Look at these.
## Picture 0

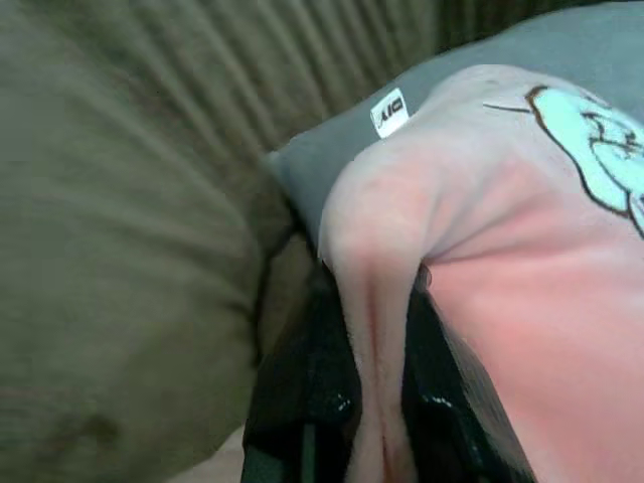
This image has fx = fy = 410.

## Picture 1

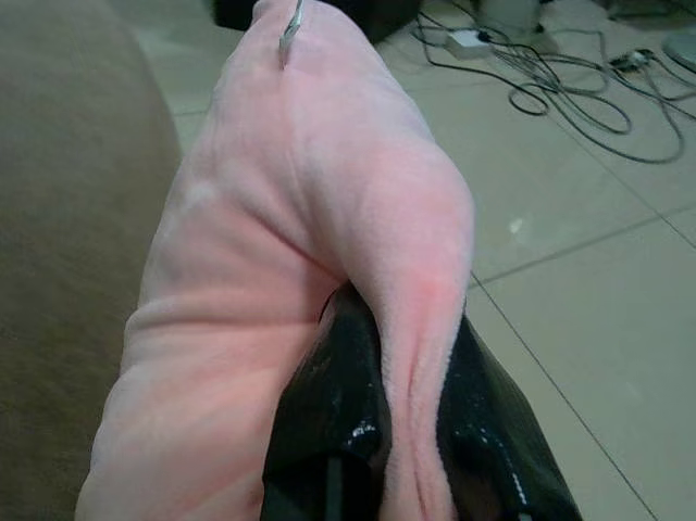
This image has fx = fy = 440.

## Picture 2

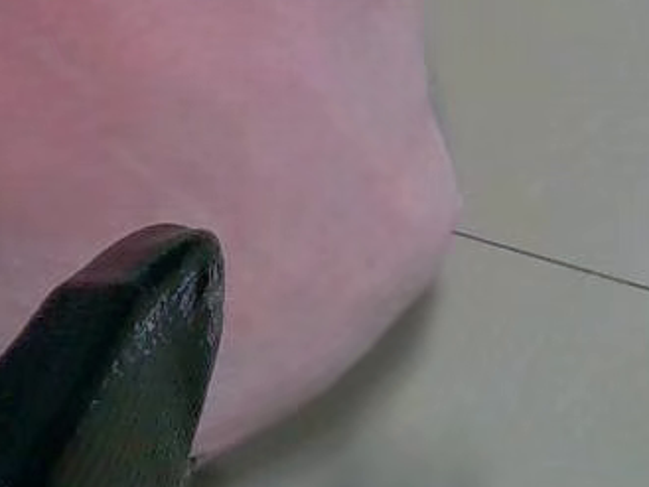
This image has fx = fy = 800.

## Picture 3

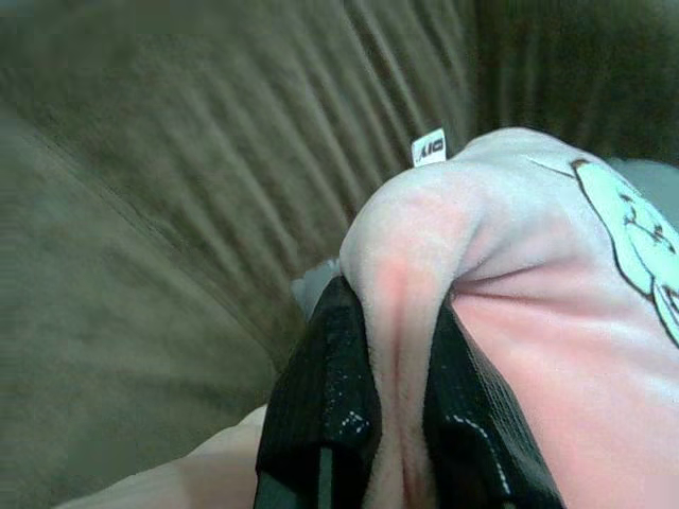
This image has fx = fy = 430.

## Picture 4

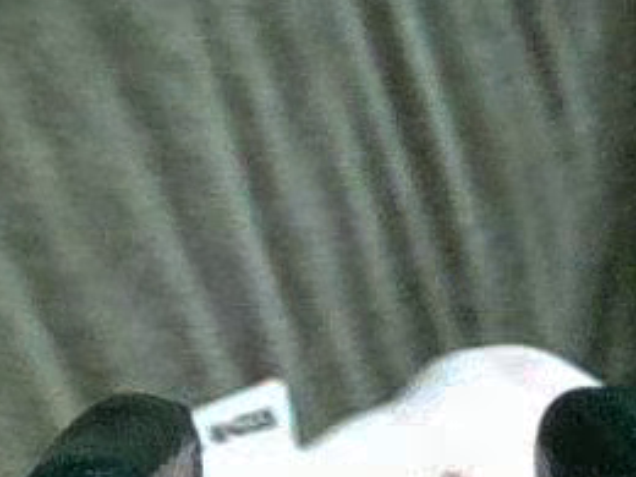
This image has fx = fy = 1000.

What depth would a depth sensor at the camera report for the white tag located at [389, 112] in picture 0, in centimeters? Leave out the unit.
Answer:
31.7
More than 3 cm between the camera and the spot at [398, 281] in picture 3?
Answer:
Yes
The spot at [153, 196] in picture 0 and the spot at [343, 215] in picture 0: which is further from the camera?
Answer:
spot at [153, 196] in picture 0
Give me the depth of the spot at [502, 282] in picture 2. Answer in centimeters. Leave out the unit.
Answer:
77.2
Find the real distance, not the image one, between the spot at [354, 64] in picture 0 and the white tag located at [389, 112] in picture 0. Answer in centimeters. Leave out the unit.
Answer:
18.6
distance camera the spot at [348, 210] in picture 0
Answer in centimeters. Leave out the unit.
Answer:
7.6
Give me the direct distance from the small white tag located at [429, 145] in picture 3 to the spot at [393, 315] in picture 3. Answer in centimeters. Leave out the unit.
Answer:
47.5
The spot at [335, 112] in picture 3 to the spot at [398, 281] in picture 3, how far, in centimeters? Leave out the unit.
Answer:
40.9
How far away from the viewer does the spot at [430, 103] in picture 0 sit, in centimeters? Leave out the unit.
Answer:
16.8
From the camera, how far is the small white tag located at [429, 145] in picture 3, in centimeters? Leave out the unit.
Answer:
51.3
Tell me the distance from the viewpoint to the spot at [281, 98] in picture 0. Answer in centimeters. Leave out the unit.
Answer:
41.9
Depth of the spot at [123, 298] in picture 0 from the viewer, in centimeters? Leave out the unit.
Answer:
25.0
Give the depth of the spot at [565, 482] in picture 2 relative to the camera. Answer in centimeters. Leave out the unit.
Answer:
69.4
